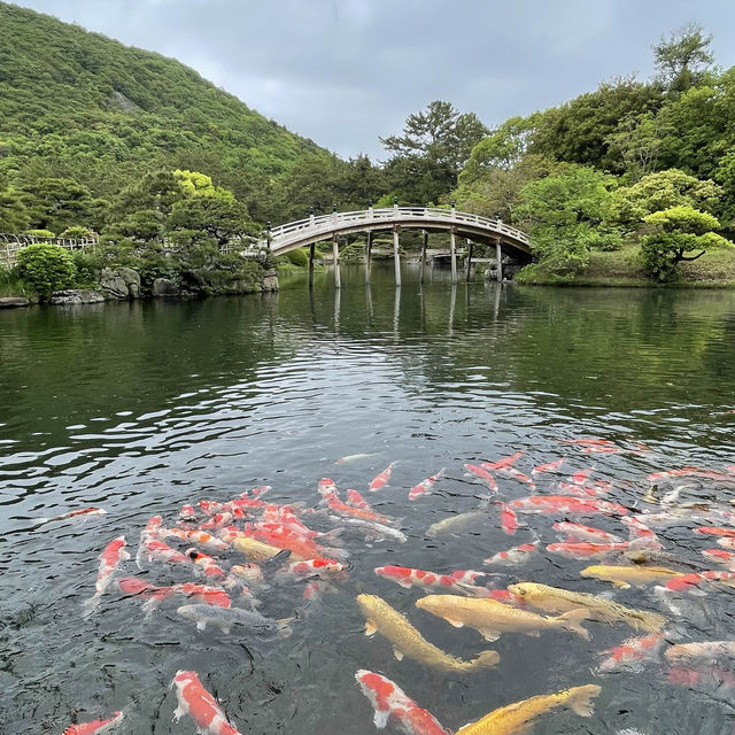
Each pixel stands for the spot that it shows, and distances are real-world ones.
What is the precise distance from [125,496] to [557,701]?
5.83 m

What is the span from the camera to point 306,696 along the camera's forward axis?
3.97 meters

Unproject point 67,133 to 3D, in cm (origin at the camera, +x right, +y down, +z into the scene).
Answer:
(-4180, -3253, 7069)

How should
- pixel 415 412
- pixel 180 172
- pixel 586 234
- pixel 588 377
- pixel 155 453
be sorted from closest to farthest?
1. pixel 155 453
2. pixel 415 412
3. pixel 588 377
4. pixel 586 234
5. pixel 180 172

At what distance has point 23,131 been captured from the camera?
6788 centimetres

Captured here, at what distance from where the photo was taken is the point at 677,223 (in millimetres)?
36812

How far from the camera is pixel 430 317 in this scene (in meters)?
24.2

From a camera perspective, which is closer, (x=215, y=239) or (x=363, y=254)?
(x=215, y=239)

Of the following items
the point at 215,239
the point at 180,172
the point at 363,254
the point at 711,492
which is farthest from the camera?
the point at 363,254

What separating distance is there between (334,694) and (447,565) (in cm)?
192

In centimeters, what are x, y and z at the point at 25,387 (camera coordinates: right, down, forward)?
(-820, 48, 1220)

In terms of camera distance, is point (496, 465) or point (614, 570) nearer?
point (614, 570)

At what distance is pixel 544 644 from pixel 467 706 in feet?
3.26

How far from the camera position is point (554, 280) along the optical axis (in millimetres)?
39344

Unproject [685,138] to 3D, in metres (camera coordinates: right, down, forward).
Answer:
(27.90, -20.13, 44.62)

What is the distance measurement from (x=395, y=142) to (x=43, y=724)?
76.4 m

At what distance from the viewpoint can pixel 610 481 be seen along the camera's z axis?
728 cm

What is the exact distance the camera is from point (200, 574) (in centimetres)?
525

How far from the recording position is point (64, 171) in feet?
158

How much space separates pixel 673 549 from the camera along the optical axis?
570cm

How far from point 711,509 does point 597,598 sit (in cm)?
275

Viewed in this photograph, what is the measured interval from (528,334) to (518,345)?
2.15m

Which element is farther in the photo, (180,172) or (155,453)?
(180,172)
